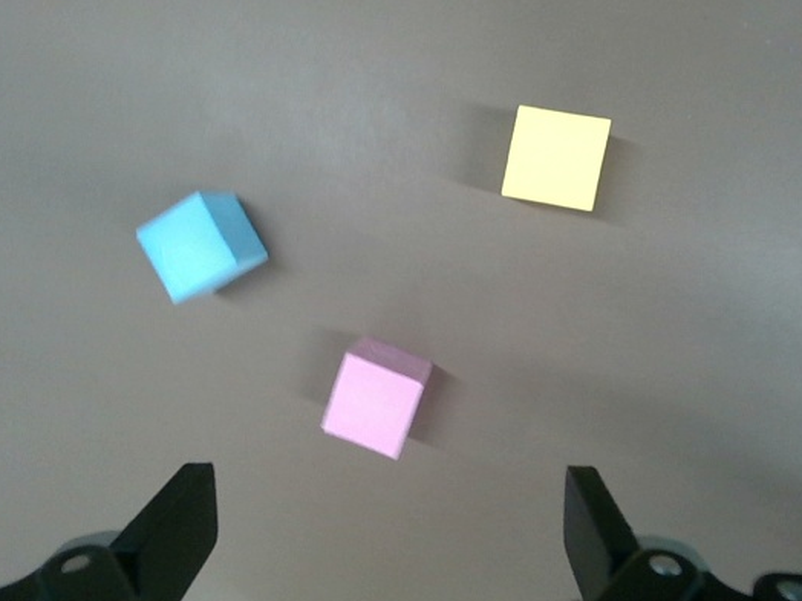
**If you swept your eyes down from the top edge of the picture, which of the light blue cube at (204, 243) or the pink block at (374, 395) would you come to first?**
the light blue cube

**Which of the two gets the larger horizontal pixel coordinate, the yellow block at (556, 156) or the light blue cube at (204, 243)?**
the yellow block

**In image pixels, stepping by dx = x of the yellow block at (556, 156) minus x of the pink block at (374, 395) moves you which way, right or left?**
right

**Would moving the pink block at (374, 395) a bit to the right, as the camera sees it, bring it sideways closer to the light blue cube at (204, 243)?**
no

